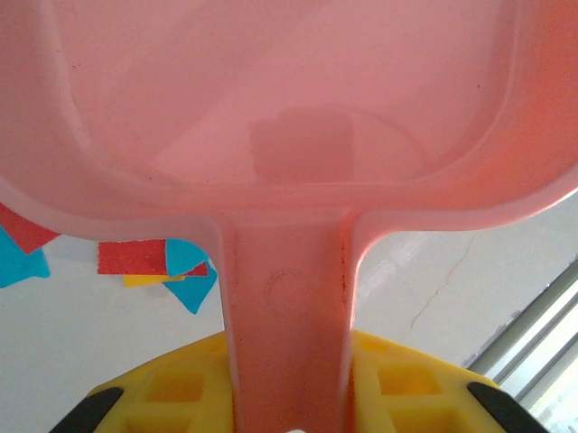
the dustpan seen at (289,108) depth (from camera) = 9.4 cm
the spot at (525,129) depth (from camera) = 8.3 cm
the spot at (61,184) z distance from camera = 7.4 cm
